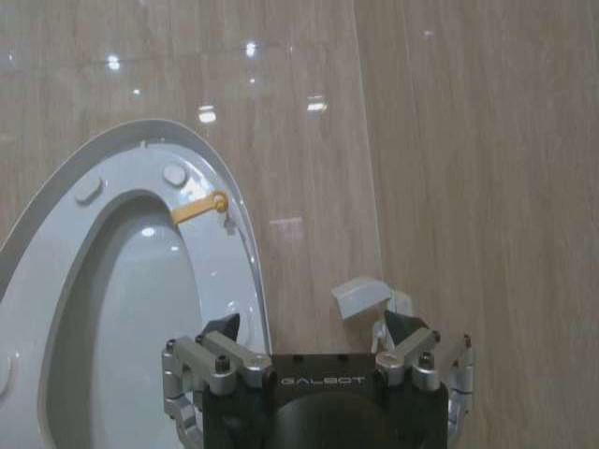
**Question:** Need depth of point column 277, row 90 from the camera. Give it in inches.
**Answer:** roughly 30.8 in

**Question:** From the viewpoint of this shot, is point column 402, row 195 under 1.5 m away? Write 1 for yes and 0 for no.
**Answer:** 1

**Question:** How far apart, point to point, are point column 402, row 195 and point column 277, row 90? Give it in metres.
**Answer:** roughly 0.374 m

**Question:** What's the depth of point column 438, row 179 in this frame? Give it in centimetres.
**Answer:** roughly 52.0 cm

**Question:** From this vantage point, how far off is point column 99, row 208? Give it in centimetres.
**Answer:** roughly 45.3 cm

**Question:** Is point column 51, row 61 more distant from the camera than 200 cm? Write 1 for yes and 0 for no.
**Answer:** 0

